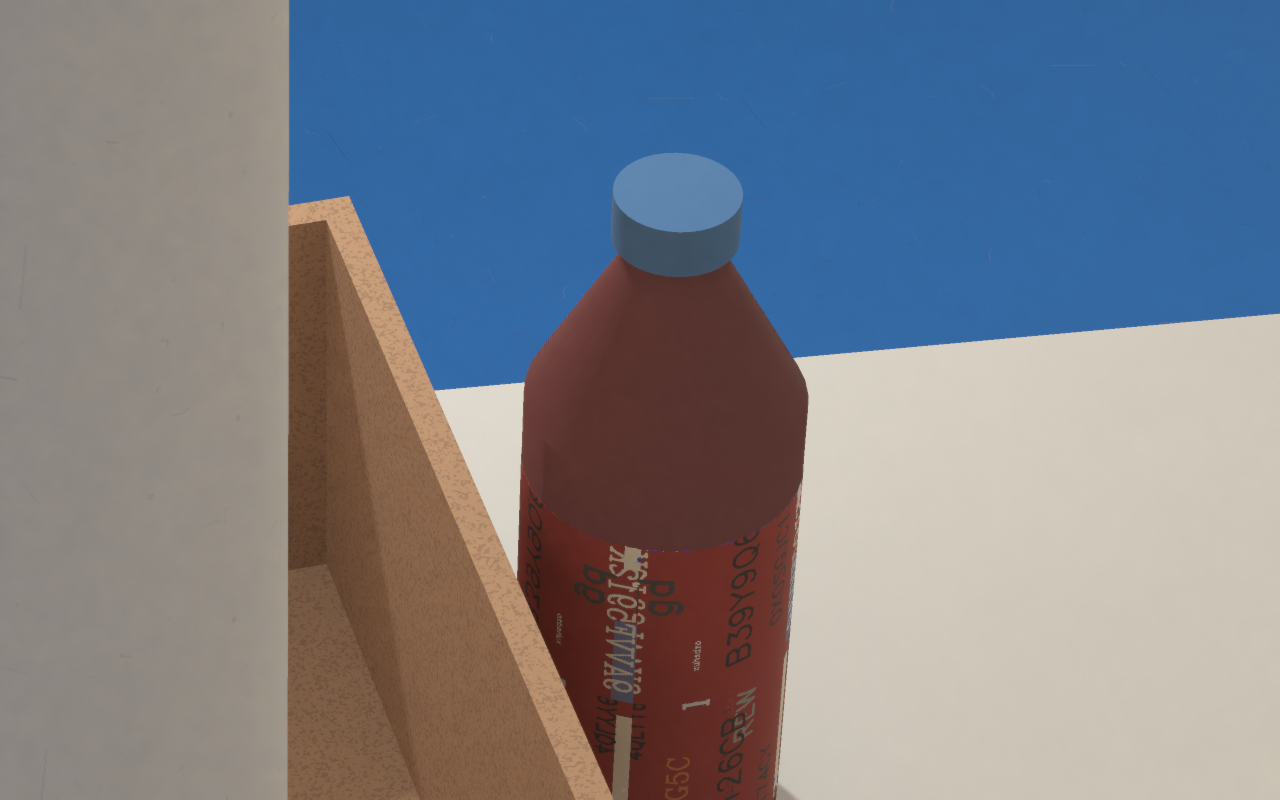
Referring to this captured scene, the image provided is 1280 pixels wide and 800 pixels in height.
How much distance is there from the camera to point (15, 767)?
0.59m

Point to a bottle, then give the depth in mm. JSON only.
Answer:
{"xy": [667, 497], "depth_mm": 1133}

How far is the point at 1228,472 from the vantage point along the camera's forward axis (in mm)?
1358

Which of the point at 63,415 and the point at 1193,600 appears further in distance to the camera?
the point at 1193,600

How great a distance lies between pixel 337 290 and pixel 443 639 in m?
0.10

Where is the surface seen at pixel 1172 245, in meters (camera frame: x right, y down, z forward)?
(0.271, -0.078, 2.474)

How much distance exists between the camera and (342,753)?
1.25 metres

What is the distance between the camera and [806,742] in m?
1.27

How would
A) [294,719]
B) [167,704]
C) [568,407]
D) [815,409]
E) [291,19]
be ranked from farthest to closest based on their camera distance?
[291,19] → [815,409] → [294,719] → [568,407] → [167,704]

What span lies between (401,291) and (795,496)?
1.27 metres

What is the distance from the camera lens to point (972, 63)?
258.8 centimetres

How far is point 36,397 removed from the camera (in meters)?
0.56

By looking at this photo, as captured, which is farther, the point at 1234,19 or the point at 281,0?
the point at 1234,19

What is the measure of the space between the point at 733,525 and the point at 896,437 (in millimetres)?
226

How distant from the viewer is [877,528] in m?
1.33

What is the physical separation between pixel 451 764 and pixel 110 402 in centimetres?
64.4

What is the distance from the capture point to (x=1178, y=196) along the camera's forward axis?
2.51m

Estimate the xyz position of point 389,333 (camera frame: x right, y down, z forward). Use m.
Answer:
(-0.062, -0.016, 1.200)
